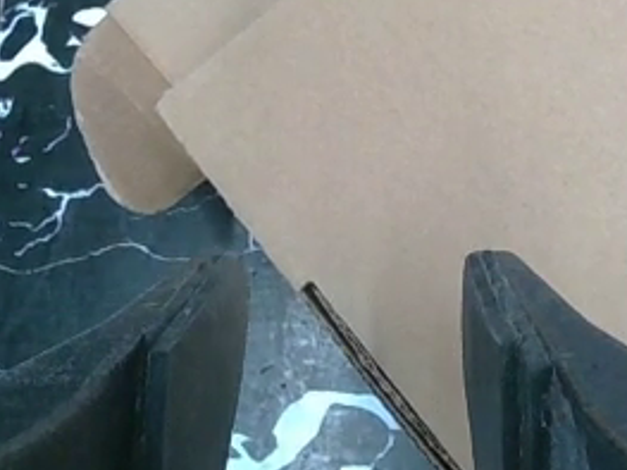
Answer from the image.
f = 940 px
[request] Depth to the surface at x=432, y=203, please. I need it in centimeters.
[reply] 21.4cm from the camera.
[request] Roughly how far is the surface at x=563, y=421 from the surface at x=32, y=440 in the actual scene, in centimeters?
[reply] That's roughly 4.5cm.
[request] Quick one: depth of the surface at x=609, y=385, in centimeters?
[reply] The depth is 8.8cm.
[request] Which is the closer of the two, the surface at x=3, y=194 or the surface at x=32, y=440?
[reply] The surface at x=32, y=440 sits closer.
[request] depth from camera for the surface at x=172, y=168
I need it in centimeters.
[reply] I'd say 25.9cm.
